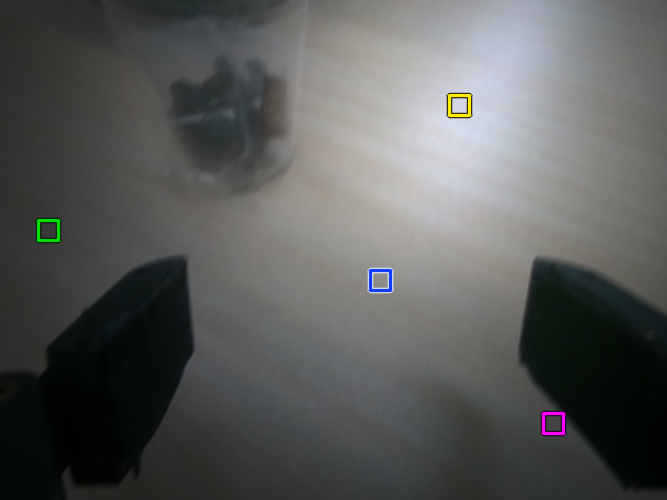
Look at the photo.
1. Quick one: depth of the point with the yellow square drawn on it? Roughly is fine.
The camera is 8 in from the point with the yellow square drawn on it.
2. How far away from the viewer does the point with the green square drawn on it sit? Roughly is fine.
The depth is 6 in.
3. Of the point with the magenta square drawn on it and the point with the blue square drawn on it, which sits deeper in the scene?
The point with the blue square drawn on it sits farther back.
